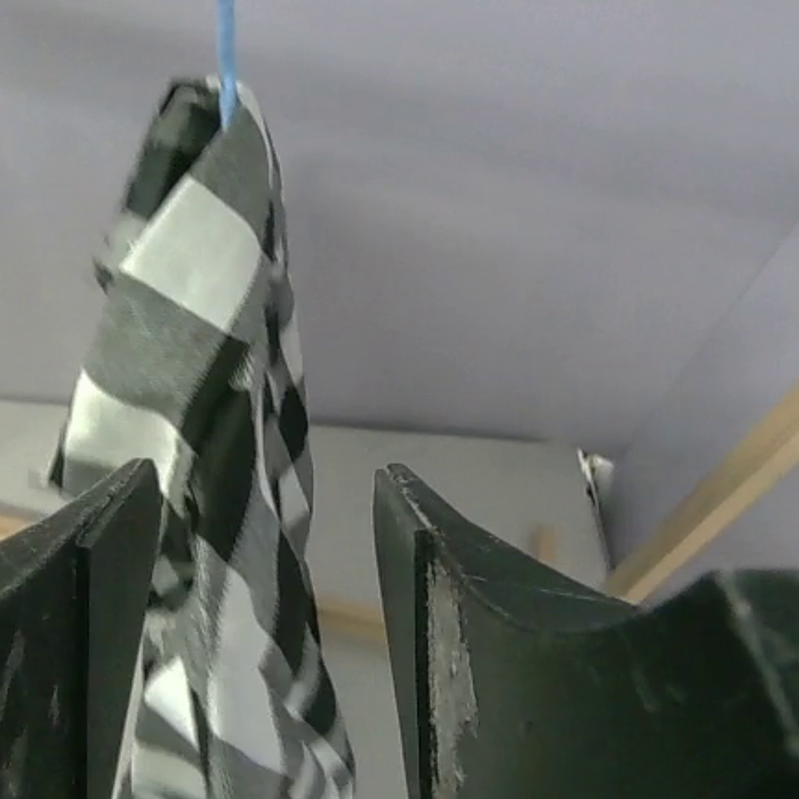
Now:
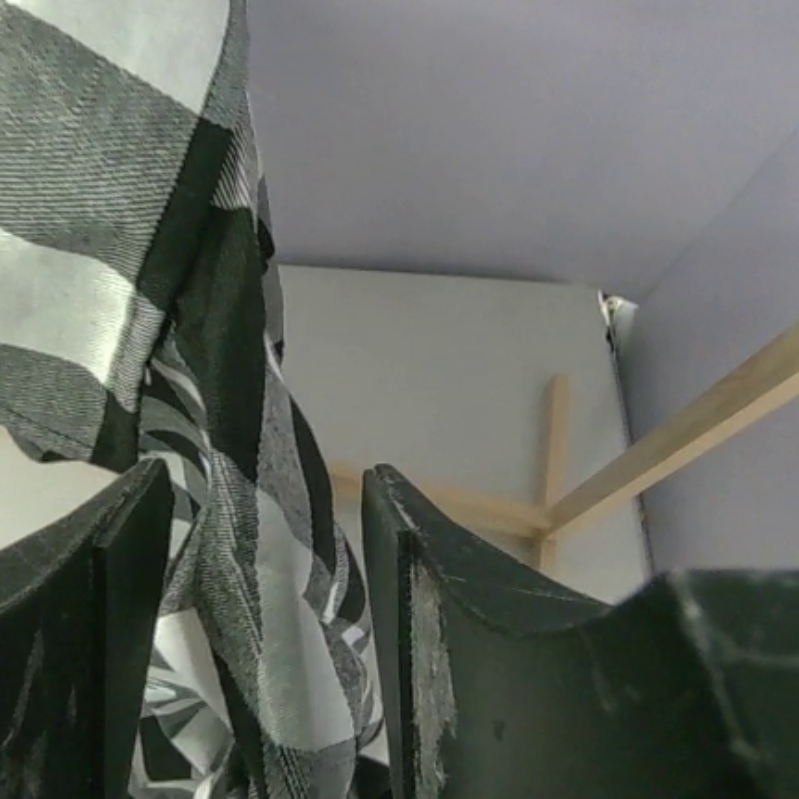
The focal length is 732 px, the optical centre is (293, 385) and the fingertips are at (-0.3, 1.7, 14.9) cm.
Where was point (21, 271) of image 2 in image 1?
[115, 421]
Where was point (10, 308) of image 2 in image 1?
[108, 443]
